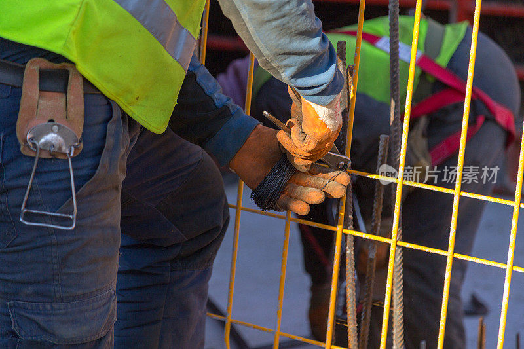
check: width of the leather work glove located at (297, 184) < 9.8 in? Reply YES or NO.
YES
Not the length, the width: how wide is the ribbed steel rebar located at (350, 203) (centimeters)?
roughly 1.5 cm
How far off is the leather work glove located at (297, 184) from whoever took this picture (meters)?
1.515 m from the camera.
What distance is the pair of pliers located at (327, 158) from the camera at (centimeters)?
It's roughly 151.7 cm from the lens.
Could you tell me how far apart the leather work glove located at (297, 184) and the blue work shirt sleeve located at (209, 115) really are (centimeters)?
About 19.0 cm, straight-line.
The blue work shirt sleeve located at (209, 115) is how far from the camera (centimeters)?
Around 152.3 cm.
